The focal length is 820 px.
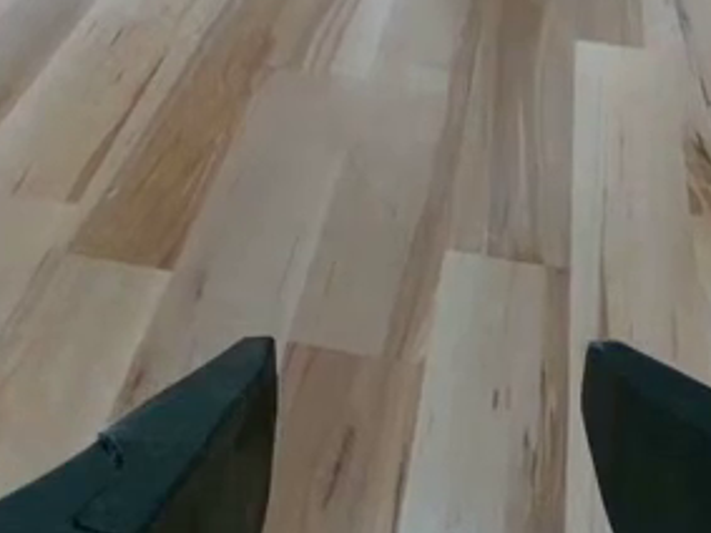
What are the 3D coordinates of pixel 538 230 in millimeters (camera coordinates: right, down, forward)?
(66, -13, 291)

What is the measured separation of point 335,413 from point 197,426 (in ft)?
0.54

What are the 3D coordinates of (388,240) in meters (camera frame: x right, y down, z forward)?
(0.012, -0.009, 0.285)

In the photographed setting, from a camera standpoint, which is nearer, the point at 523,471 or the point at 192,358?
the point at 523,471

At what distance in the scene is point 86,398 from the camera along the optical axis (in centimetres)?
24.1

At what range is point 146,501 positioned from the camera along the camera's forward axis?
0.06m

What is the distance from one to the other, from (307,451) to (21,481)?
0.255 feet

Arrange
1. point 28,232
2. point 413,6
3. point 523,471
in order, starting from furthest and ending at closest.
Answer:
point 413,6
point 28,232
point 523,471

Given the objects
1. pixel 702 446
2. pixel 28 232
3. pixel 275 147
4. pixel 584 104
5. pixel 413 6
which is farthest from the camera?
pixel 413 6

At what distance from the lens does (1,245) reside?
0.28 m

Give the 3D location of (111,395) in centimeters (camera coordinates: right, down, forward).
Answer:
(-7.1, 3.8, 24.1)

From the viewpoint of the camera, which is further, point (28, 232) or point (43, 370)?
point (28, 232)

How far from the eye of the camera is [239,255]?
279 millimetres

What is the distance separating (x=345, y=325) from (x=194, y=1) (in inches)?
7.89

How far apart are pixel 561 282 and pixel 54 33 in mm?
245

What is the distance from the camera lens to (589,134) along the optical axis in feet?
1.07

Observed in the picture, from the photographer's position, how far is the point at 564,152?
319 millimetres

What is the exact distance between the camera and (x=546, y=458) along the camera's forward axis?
0.763 feet

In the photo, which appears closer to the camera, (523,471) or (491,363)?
(523,471)

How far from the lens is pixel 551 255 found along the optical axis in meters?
0.28

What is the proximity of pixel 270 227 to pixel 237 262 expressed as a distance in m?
0.02

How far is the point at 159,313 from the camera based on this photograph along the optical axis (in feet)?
0.86

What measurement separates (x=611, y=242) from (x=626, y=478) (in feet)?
0.68
